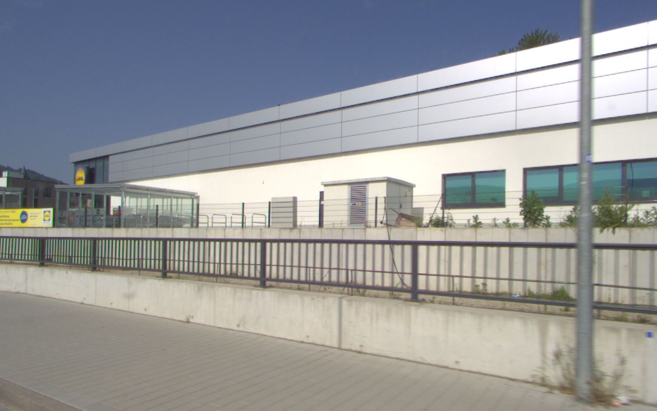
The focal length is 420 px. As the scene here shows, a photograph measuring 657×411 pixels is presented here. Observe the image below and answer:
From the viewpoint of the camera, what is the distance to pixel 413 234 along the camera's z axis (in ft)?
47.3

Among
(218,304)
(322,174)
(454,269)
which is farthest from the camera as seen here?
(322,174)

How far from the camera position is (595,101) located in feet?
12.0

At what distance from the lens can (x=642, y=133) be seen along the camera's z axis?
14383 millimetres

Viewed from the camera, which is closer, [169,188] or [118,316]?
[118,316]

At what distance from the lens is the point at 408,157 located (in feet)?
64.4

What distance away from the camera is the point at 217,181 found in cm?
2772

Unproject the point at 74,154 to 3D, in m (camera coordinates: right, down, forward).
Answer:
(-22.65, -4.39, 39.05)

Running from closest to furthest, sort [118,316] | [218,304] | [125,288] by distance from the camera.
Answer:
[218,304]
[118,316]
[125,288]

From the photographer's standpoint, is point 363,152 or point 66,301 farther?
point 363,152

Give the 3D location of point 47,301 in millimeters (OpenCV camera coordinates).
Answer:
(-5894, 1942, 9002)

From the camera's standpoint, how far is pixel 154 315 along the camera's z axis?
7534 millimetres

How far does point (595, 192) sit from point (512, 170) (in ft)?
46.6

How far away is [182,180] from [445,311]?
2399 cm

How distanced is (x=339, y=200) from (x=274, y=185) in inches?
318

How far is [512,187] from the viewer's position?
16.8 metres

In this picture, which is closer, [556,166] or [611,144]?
[611,144]

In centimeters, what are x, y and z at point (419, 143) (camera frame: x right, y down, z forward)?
(413, -268, 1935)

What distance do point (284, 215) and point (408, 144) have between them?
657cm

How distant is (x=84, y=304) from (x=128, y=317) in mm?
2031

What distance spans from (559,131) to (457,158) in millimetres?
3999

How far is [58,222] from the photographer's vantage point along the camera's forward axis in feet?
78.7

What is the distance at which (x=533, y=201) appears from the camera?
1227 cm
